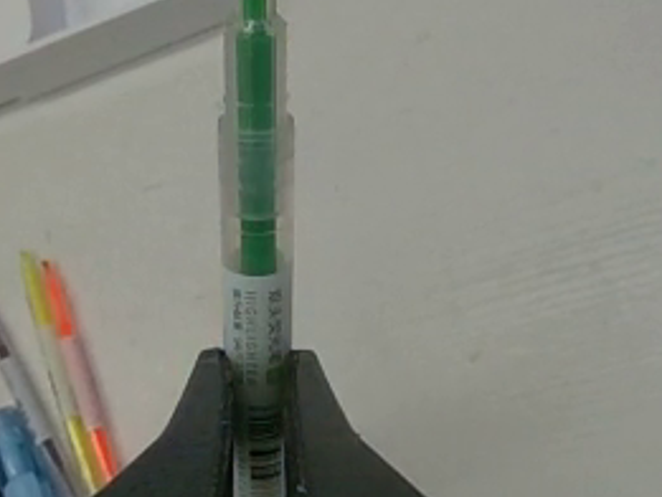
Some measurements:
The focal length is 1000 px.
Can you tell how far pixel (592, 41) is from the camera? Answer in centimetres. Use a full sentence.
The image puts pixel (592, 41) at a depth of 44.3 cm.
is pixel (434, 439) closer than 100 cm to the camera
Yes.
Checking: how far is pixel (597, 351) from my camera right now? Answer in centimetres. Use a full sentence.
The distance from the camera to pixel (597, 351) is 41.4 cm.
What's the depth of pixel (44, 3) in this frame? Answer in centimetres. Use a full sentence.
The depth of pixel (44, 3) is 51.5 cm.
